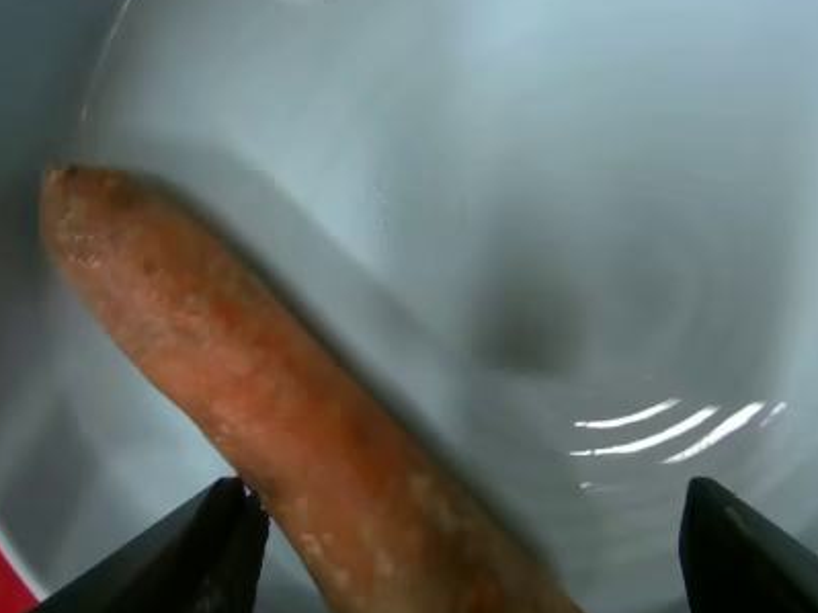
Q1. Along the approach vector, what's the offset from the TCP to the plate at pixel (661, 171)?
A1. 35 mm

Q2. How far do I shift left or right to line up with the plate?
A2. right by 32 mm

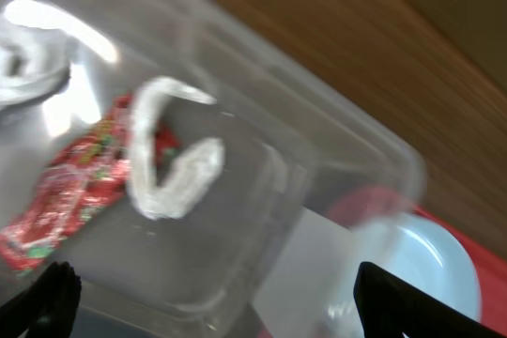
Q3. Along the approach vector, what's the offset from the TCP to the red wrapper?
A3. 105 mm

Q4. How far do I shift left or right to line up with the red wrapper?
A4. left by 86 mm

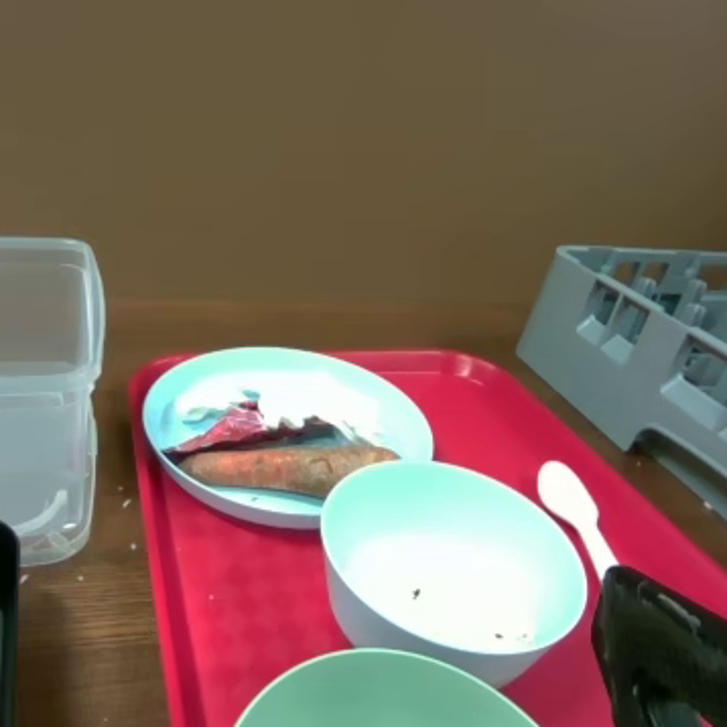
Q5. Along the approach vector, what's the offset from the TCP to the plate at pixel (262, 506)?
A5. 227 mm

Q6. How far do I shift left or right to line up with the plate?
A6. left by 9 mm

